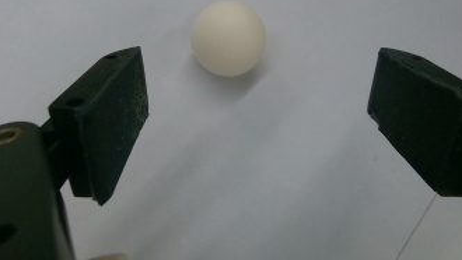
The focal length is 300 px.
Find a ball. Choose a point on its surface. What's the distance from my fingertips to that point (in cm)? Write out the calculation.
Where the fingertips would meet: at (252, 79), depth ≈ 10.8 cm
Ball: at (228, 38), depth ≈ 14.6 cm
Ahead = object depth − fingertip depth = 14.6 − 10.8 = 3.8 cm
Right of the fingertips ≈ -1.0 cm
Down from the fingertips ≈ -2.1 cm
Straight-line distance = √(ahead² + right² + down²) = √(3.8² + (-1.0)² + (-2.1)²) = 4.5 cm
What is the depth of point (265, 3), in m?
0.202
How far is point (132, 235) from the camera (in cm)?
13.5
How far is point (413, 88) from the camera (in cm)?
8.7
